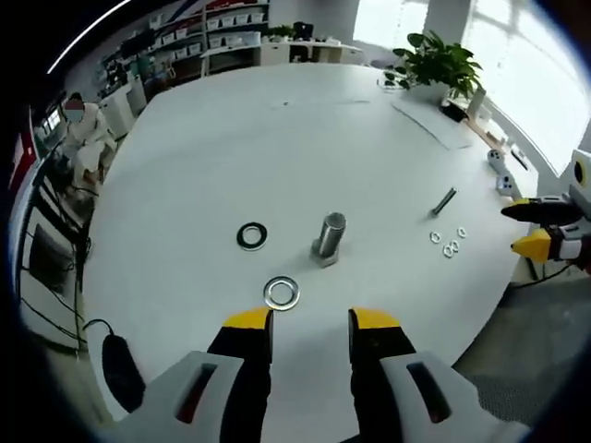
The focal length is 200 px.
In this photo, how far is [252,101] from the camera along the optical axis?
42.4 cm

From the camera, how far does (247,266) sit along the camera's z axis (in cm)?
20.0

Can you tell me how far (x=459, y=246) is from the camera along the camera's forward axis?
0.230 meters

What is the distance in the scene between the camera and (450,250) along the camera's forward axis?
0.225m

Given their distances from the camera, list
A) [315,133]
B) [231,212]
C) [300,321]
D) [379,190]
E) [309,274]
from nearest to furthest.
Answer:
1. [300,321]
2. [309,274]
3. [231,212]
4. [379,190]
5. [315,133]

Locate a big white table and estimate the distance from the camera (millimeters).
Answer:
(277, 148), 310 millimeters

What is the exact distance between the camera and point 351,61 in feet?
7.182

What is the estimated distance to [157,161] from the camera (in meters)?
0.288

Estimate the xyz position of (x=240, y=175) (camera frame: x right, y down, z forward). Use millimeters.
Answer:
(-99, -72, 271)

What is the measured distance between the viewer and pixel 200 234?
21.5 centimetres

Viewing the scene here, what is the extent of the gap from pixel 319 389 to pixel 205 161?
35.5 centimetres

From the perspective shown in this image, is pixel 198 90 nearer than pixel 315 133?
No

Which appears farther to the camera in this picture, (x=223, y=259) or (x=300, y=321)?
(x=223, y=259)

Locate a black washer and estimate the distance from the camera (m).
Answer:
[251,235], 0.220 m

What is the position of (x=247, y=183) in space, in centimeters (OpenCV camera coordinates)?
(-8.6, -5.8, 26.3)

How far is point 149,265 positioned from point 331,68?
1.008 m

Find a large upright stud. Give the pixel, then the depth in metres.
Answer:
(328, 238), 0.168 metres

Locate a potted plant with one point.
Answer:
(434,65)

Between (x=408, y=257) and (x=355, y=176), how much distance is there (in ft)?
0.464

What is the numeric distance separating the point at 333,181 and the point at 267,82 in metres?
0.519

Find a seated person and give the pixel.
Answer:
(83, 129)

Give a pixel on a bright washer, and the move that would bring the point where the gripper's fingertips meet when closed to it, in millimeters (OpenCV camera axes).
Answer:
[281, 293], offset (-25, 19, 63)

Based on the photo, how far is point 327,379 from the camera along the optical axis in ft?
0.467
